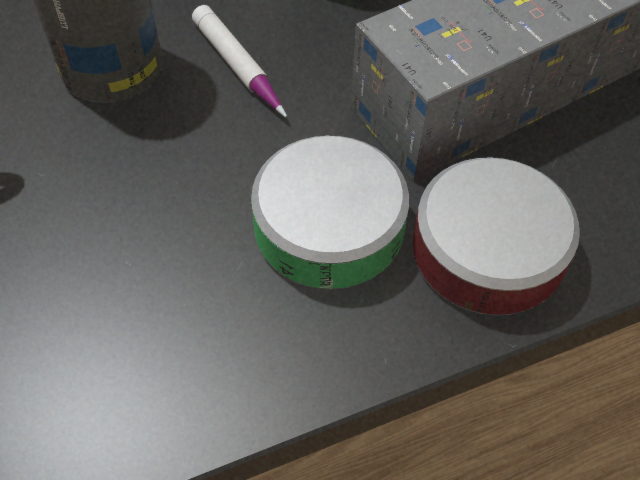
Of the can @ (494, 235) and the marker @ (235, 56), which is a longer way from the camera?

the marker

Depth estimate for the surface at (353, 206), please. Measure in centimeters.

42.3 cm

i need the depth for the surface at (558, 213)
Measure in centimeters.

42.2 cm

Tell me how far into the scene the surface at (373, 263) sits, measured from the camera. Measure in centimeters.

42.1 cm

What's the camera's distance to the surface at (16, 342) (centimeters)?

41.7 cm

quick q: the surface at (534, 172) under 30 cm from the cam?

no

